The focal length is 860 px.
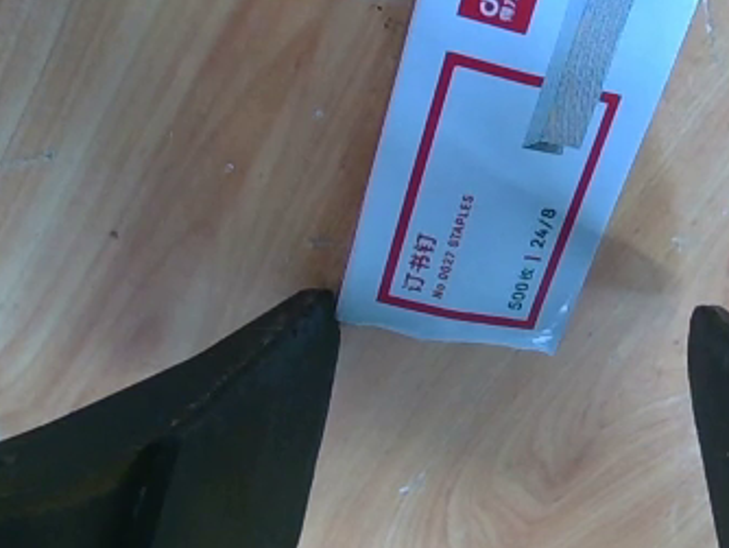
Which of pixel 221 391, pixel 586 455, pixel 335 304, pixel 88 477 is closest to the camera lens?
pixel 88 477

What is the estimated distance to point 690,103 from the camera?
0.13 meters

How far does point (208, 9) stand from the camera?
0.13m

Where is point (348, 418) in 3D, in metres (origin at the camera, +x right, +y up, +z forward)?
(-0.003, -0.028, 0.170)

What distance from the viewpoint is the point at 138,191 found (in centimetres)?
14.3

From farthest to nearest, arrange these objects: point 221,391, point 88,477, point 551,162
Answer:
point 551,162 → point 221,391 → point 88,477

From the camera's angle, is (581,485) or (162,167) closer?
(162,167)

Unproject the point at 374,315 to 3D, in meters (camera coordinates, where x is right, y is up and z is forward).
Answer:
(0.002, -0.007, 0.141)

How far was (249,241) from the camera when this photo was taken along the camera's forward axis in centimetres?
14.8

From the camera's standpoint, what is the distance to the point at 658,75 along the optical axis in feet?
0.39

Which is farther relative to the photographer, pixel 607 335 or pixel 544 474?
pixel 544 474

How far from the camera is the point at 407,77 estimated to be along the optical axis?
0.391 feet

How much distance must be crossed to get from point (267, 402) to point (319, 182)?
40mm

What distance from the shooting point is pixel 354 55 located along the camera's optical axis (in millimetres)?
129

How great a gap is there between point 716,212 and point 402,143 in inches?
2.38

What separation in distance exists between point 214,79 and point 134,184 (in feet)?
0.07

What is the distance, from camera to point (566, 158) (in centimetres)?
12.5

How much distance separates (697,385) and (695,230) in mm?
28

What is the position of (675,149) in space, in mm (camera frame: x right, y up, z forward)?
(52, 21, 137)

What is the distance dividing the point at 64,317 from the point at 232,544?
0.215ft

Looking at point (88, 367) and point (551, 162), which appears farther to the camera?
point (88, 367)

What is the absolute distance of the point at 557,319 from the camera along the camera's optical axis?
14.2 centimetres

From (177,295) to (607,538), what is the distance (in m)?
0.11
